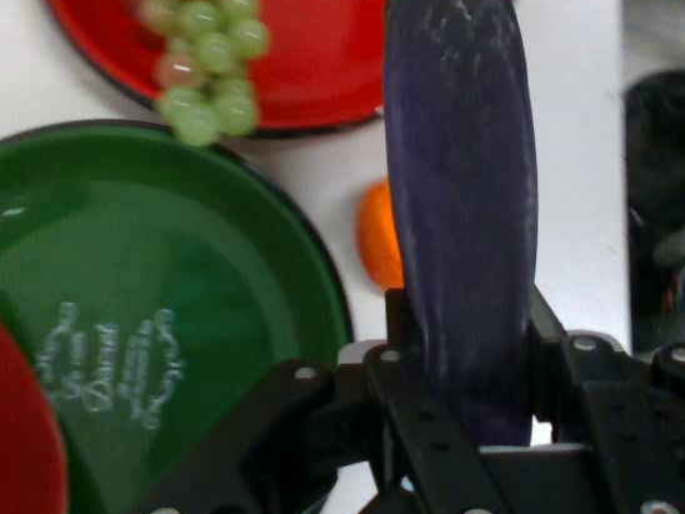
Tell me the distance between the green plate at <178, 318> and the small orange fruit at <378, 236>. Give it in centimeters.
10.2 centimetres.

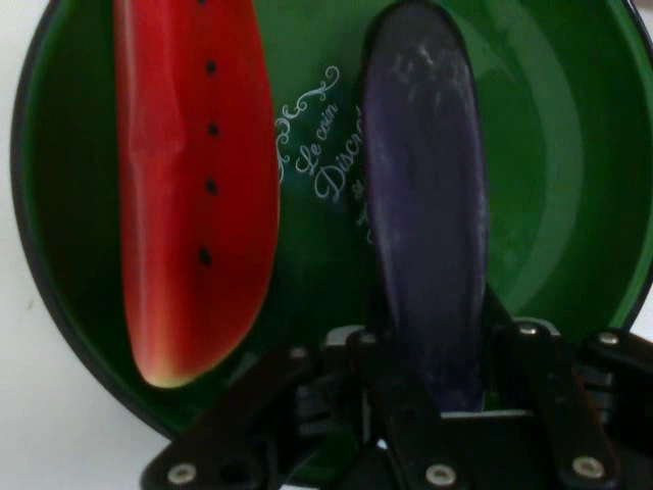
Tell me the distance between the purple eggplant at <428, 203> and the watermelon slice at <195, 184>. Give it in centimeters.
6.4 centimetres.

